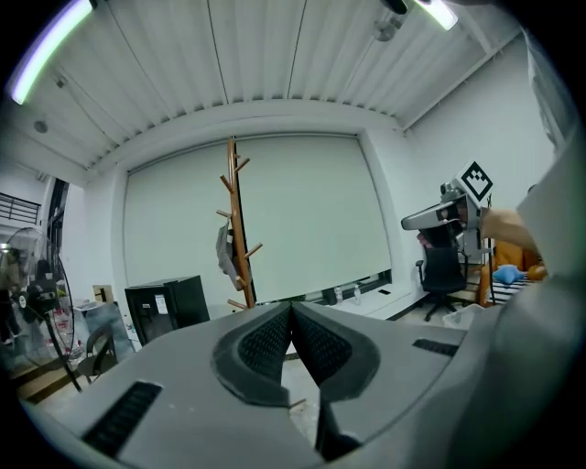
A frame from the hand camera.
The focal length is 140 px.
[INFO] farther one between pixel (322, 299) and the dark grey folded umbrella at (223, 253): pixel (322, 299)
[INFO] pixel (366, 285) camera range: 157 centimetres
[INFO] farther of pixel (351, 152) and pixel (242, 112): pixel (351, 152)
